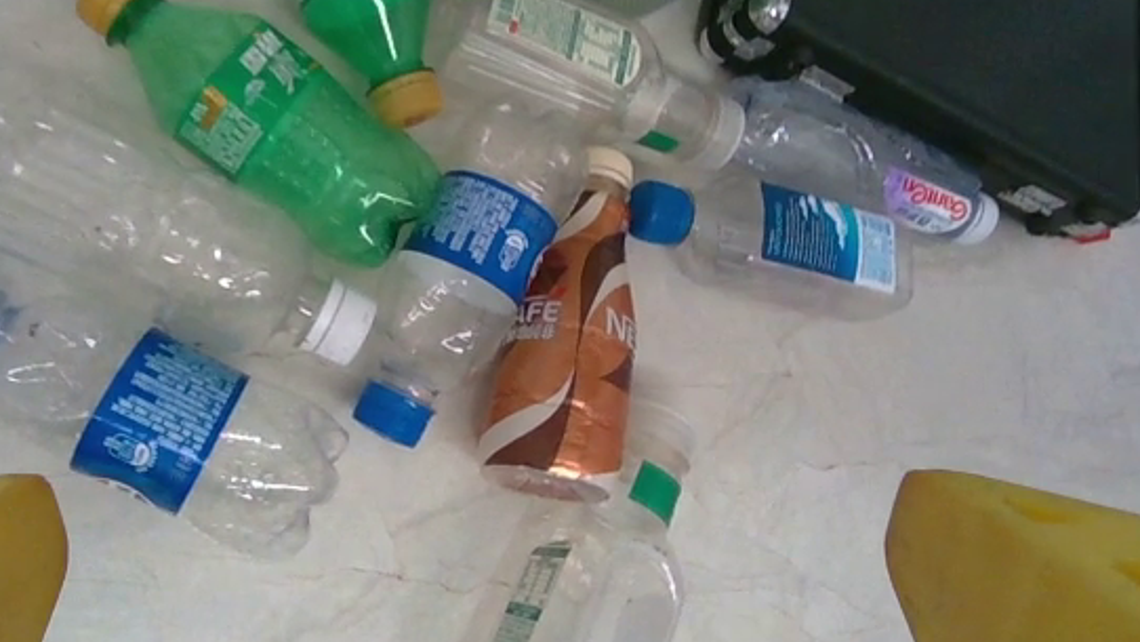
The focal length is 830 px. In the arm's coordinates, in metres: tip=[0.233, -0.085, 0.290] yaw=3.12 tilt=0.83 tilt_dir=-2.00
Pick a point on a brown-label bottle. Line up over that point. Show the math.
Brown-label bottle: pixel (552, 440)
Going straight down, the gripper lands at: (224, 478)
Offset right in the picture ~ 0.125 m
Offset up in the picture ~ 0.012 m
Picture right, in the arm's axes = (cos(yaw), sin(yaw)) = (cos(3.12), sin(3.12)) = (-1.000, 0.022)
Picture up, in the arm's axes = (-sin(yaw), cos(yaw)) = (-0.022, -1.000)
Move = offset right * picture right + offset up * picture up = 0.125 * (-1.000, 0.022) + 0.012 * (-0.022, -1.000) = (-0.125, -0.009) m
Target = tip + move = (0.233, -0.085) + (-0.125, -0.009) = (0.108, -0.094) m
Distance to move = sqrt((-0.125)**2 + (-0.009)**2) = 0.125 m
Lined up before moving (within 0.02 m)? 0.125 >= 0.02, so no
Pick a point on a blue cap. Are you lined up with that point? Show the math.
Blue cap: pixel (659, 205)
Going straight down, the gripper lands at: (224, 478)
Offset right in the picture ~ 0.195 m
Offset up in the picture ~ 0.121 m
Picture right, in the arm's axes = (cos(yaw), sin(yaw)) = (cos(3.12), sin(3.12)) = (-1.000, 0.022)
Picture up, in the arm's axes = (-sin(yaw), cos(yaw)) = (-0.022, -1.000)
Move = offset right * picture right + offset up * picture up = 0.195 * (-1.000, 0.022) + 0.121 * (-0.022, -1.000) = (-0.198, -0.117) m
Target = tip + move = (0.233, -0.085) + (-0.198, -0.117) = (0.035, -0.202) m
Distance to move = sqrt((-0.198)**2 + (-0.117)**2) = 0.230 m
Lined up (within 0.02 m)? 0.230 >= 0.02, so no
